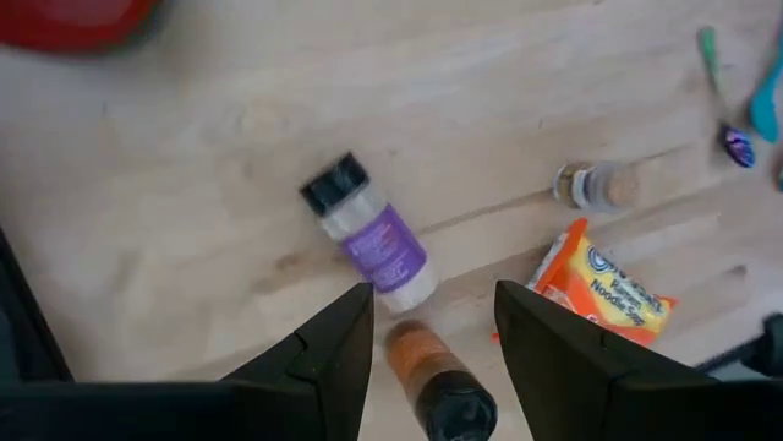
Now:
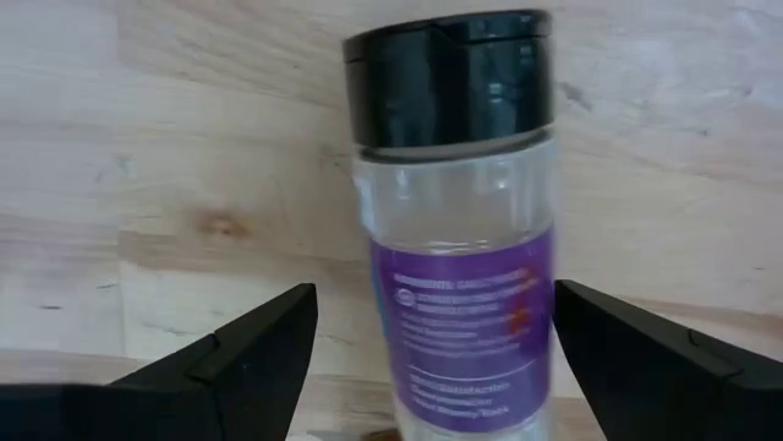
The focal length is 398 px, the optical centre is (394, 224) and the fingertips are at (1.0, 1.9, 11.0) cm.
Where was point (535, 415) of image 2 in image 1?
[424, 267]
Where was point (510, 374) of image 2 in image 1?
[400, 256]
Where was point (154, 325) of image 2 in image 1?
[277, 317]
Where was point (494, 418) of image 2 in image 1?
[405, 275]
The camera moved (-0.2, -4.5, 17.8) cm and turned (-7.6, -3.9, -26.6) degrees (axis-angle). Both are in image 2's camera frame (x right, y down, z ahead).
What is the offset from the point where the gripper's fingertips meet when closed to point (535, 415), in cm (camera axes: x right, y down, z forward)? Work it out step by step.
Same point in image 1: (424, 267)
Lens distortion: small
Corrected for the turn = (424, 267) rotated by (7.6, 3.9, 26.6) degrees = (440, 231)
Parallax in y = 231 − 415 = -184 px
Pixels from centre = 231 − 224 = 7 px
Depth = (focal length × move down − pixels from centre × move ahead) ÷ parallax = (398 × (-4.5) − 7 × 17.8) ÷ (-184) = (-1791 − 124.6) ÷ (-184) = -1915.6 ÷ (-184) = 10.4 cm
Right of the camera = (x − centre x) × depth ÷ focal length = (535 − 394) × 10.4 ÷ 398 = 3.7 cm
Down from the camera = (y − centre y) × depth ÷ focal length = (415 − 224) × 10.4 ÷ 398 = 5.0 cm
From the fingertips = (right, down, depth) − fingertips = (3.7, 5.0, 10.4) − (1.0, 1.9, 11.0) = (2.7, 3.1, -0.6) cm
Between the fingers? no
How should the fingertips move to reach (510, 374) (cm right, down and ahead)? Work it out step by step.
Same point in image 1: (400, 256)
Lens distortion: small
Corrected for the turn = (400, 256) rotated by (7.6, 3.9, 26.6) degrees = (423, 210)
Parallax in y = 210 − 374 = -164 px
Pixels from centre = 210 − 224 = -14 px
Depth = (focal length × move down − pixels from centre × move ahead) ÷ parallax = (398 × (-4.5) − (-14) × 17.8) ÷ (-164) = (-1791 − (-249.2)) ÷ (-164) = -1541.8 ÷ (-164) = 9.4 cm
Right of the camera = (x − centre x) × depth ÷ focal length = (510 − 394) × 9.4 ÷ 398 = 2.7 cm
Down from the camera = (y − centre y) × depth ÷ focal length = (374 − 224) × 9.4 ÷ 398 = 3.5 cm
From the fingertips = (right, down, depth) − fingertips = (2.7, 3.5, 9.4) − (1.0, 1.9, 11.0) = (1.7, 1.6, -1.6) cm
Between the fingers? maybe
